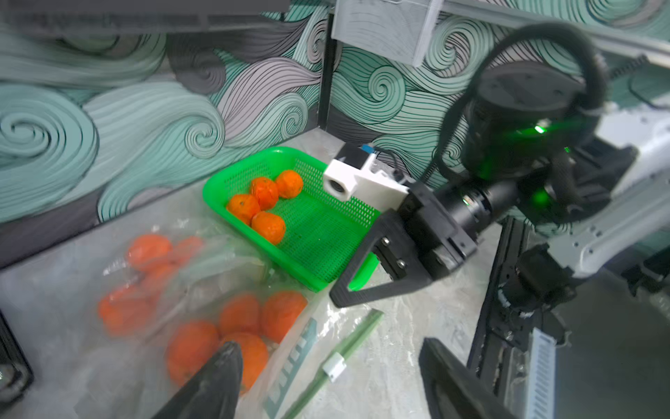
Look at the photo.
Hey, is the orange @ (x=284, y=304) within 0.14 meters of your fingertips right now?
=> No
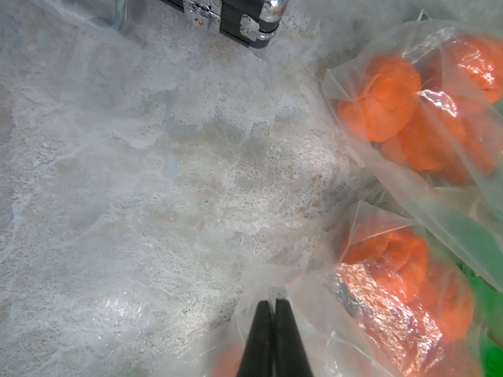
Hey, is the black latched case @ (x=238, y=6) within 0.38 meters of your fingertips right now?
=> Yes
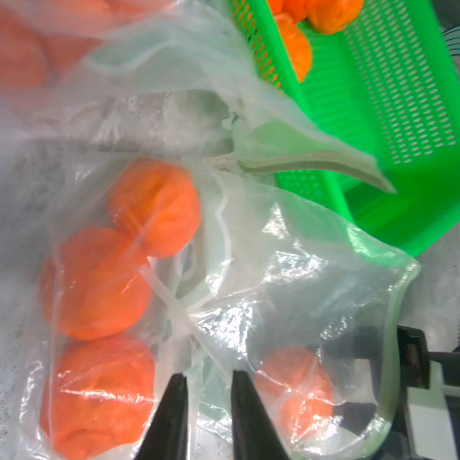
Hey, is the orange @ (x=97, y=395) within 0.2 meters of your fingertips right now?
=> Yes
